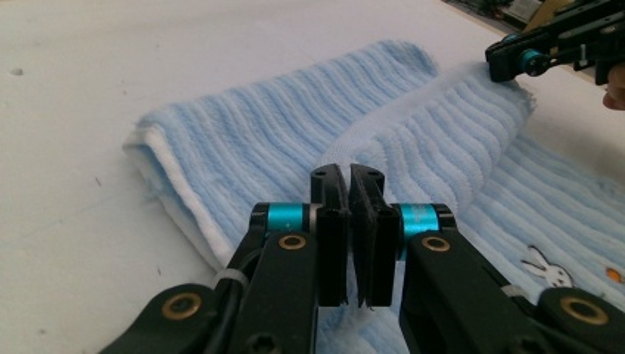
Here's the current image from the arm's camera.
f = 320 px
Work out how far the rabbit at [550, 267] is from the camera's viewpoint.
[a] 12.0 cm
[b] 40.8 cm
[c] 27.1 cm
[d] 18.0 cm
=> [d] 18.0 cm
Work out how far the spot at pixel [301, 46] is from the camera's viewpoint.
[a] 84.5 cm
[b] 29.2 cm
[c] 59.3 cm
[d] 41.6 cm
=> [b] 29.2 cm
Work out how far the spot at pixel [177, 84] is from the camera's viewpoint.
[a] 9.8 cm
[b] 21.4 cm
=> [b] 21.4 cm
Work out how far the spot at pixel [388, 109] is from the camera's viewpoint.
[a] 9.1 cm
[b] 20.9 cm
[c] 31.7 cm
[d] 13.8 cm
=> [b] 20.9 cm
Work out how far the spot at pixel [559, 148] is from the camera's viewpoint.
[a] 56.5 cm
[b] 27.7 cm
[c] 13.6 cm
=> [b] 27.7 cm
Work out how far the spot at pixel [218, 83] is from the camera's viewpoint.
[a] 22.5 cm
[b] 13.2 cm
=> [a] 22.5 cm
